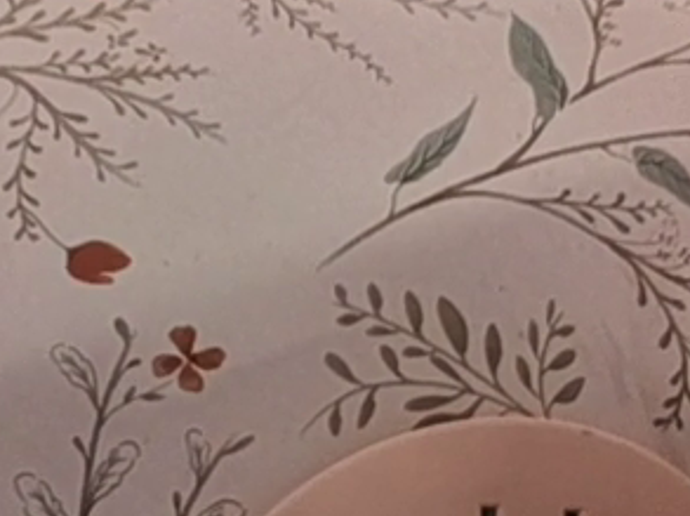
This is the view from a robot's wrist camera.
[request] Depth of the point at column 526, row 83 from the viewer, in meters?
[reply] 0.175 m.
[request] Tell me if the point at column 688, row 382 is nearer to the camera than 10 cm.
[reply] Nope.
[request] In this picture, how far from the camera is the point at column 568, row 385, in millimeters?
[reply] 149 mm.
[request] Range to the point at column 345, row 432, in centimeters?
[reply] 14.1 cm.
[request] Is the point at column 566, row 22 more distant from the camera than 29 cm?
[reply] Nope.
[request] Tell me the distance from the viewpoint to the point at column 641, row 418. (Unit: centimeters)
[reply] 14.8 cm.
